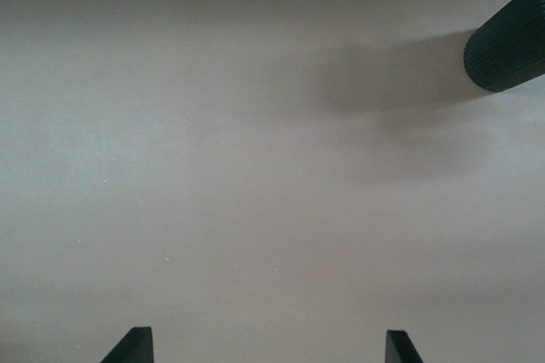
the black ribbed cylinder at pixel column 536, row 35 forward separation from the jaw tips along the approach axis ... 0.257 m
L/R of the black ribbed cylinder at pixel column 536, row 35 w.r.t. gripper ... Right
